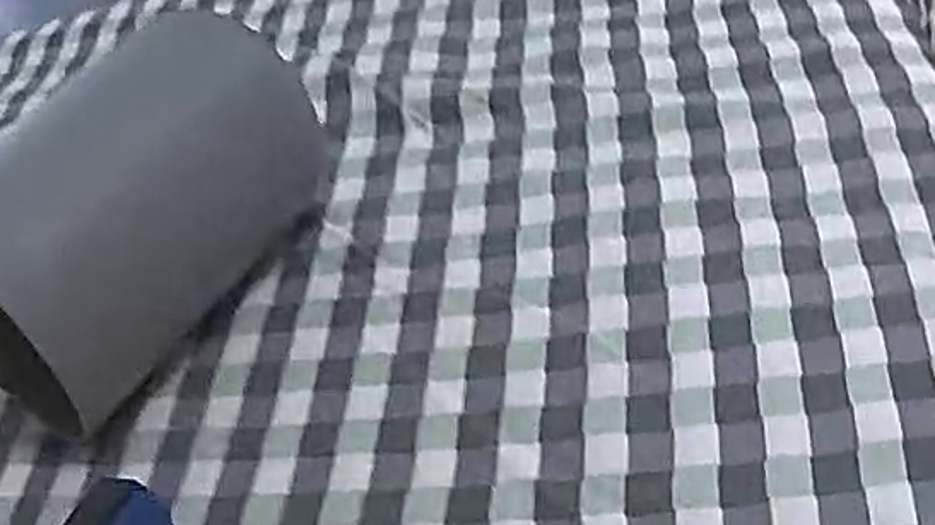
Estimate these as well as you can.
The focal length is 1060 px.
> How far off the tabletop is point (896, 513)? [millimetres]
0 mm
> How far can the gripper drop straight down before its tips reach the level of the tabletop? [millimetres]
67 mm
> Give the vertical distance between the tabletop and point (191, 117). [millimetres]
54 mm
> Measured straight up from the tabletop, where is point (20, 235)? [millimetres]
60 mm
